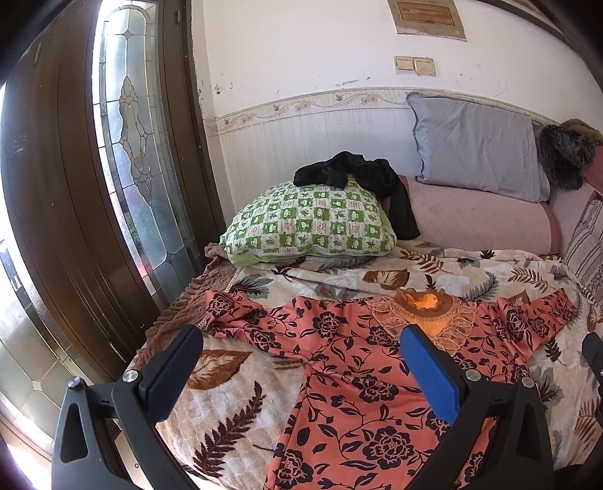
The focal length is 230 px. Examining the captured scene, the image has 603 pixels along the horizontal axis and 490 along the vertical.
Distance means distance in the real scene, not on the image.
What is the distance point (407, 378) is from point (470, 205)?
0.63m

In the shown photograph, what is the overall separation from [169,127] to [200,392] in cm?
105.4

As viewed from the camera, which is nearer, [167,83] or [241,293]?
[241,293]

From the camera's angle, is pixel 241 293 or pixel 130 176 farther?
pixel 130 176

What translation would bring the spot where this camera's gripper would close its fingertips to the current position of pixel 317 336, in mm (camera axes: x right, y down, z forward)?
(34, 116, 300)

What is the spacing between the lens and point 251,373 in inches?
15.01

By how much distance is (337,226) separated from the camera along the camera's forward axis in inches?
24.64

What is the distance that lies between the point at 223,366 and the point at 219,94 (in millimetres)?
1255

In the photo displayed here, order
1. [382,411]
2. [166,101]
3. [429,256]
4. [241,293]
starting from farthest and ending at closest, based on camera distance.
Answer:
[166,101], [429,256], [241,293], [382,411]

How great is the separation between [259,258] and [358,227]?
0.30 meters

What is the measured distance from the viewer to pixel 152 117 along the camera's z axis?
708 mm

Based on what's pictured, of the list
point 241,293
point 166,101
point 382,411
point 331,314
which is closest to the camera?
point 382,411

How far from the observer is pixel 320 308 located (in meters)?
0.51

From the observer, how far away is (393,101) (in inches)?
28.91

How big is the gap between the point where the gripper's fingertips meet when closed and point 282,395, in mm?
286

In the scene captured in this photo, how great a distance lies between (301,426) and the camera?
28.2 cm

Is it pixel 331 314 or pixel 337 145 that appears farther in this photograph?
pixel 337 145

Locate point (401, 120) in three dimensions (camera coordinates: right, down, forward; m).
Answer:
(0.419, -0.572, 0.766)

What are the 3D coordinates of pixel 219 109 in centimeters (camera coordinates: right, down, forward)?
(-43.6, -80.7, 100.3)

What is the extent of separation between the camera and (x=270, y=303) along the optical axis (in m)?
0.57

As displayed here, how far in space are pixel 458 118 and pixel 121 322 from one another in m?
1.49

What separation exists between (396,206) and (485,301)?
16.39 inches

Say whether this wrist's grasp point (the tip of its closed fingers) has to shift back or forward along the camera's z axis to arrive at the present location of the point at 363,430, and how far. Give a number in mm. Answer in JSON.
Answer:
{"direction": "forward", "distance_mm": 133}

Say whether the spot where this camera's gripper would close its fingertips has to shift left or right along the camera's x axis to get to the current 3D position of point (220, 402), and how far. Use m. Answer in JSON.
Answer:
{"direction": "left", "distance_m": 0.140}

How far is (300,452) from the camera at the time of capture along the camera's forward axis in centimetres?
24.4

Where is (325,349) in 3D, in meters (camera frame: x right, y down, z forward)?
(0.046, 0.170, 0.404)

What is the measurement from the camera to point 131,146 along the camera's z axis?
2.165 feet
